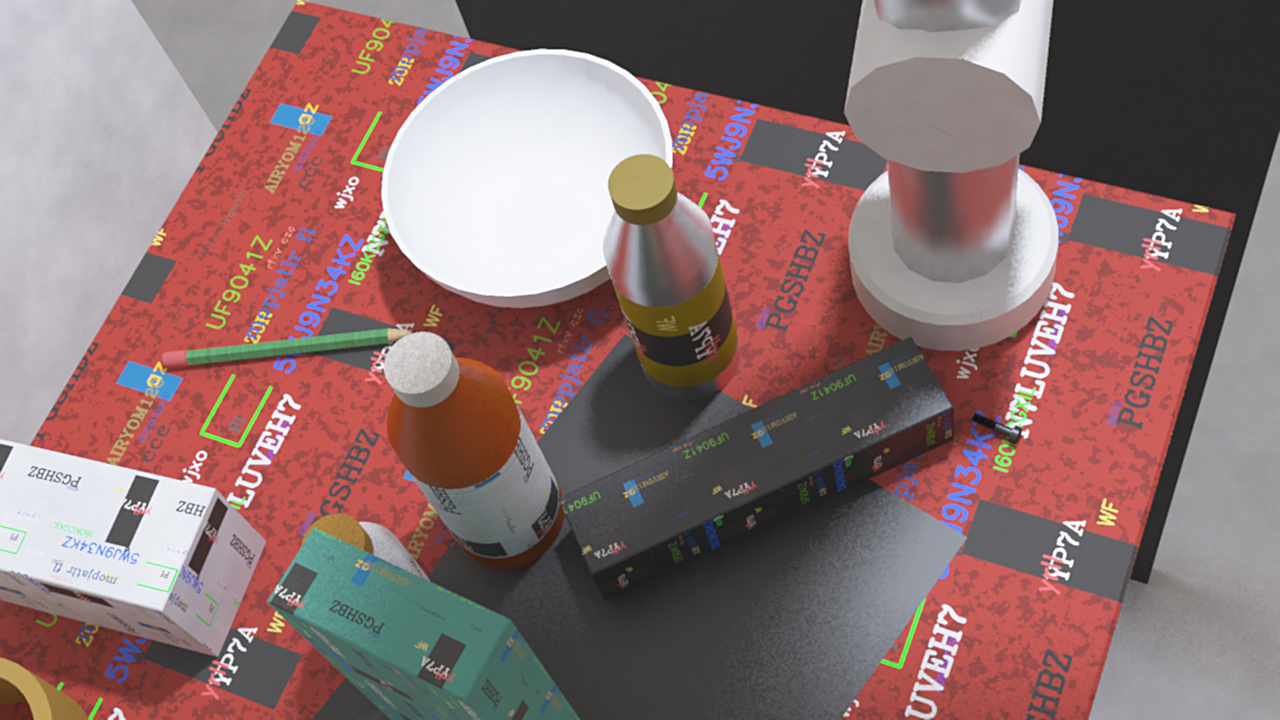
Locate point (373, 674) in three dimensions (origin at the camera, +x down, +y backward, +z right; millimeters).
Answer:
(132, -689, -112)

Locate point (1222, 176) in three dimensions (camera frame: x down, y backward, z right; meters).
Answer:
(-0.122, -1.090, 0.386)

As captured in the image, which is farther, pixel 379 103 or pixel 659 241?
pixel 379 103

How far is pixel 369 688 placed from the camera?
2.420 ft

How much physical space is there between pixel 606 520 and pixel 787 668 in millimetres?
112

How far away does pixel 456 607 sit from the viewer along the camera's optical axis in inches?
25.33

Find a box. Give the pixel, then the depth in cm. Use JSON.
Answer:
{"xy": [122, 548], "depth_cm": 80.0}

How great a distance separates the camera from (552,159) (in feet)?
3.114

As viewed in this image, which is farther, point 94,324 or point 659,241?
point 94,324

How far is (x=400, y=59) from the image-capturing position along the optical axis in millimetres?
1012

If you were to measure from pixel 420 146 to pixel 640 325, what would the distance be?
19.8cm

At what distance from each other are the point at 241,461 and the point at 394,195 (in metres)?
0.167

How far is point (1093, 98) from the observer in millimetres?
1072

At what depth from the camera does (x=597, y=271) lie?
0.847 metres

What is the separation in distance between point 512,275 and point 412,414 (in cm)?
21.0

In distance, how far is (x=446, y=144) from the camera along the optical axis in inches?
36.80

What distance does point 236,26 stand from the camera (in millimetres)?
2319

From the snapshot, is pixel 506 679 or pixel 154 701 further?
pixel 154 701
